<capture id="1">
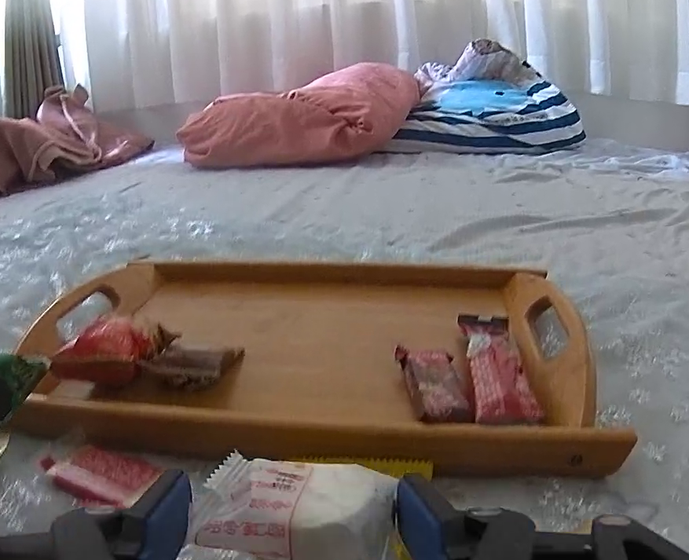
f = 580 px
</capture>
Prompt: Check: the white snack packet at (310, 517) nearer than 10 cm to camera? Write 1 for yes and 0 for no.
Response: 0

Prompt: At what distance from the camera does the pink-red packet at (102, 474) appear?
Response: 26.5 cm

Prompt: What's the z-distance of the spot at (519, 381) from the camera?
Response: 30.8 cm

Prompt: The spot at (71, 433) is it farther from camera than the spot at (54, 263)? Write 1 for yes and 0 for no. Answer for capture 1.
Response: 0

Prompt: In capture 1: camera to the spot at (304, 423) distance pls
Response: 27.8 cm

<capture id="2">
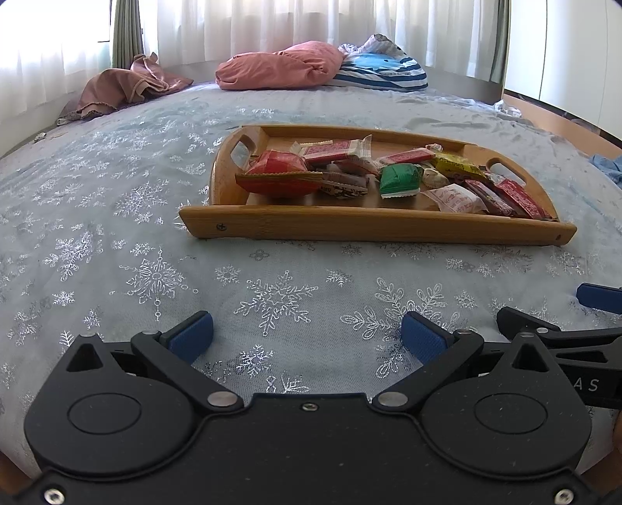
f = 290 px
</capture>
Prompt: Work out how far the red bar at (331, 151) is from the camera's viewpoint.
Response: 27.9 cm

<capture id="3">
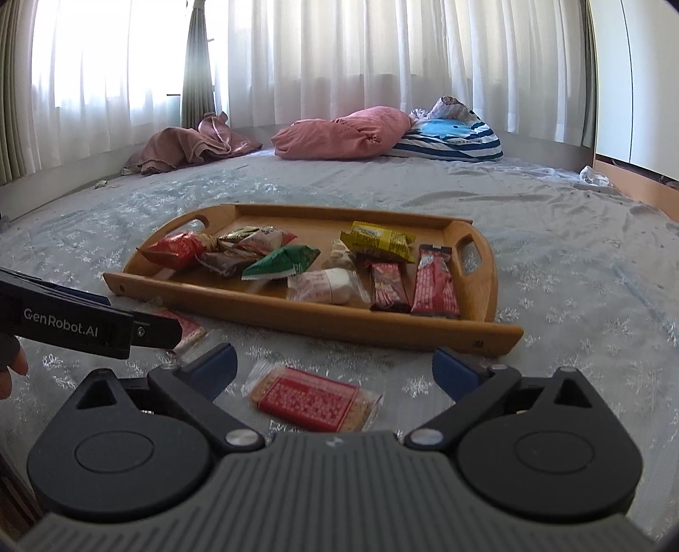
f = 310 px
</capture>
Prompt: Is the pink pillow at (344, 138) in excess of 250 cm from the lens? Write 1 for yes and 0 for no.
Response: 0

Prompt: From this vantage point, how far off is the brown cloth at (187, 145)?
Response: 121.7 cm

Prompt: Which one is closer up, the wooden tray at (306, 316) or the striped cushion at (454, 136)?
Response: the wooden tray

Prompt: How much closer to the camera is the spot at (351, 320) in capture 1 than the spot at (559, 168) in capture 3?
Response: 95.1 cm

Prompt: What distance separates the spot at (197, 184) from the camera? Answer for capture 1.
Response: 109.1 cm

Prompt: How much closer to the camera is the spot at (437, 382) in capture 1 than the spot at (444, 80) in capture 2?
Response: 113.2 cm

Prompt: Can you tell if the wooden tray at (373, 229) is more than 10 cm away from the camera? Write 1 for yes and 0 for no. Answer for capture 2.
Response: 1

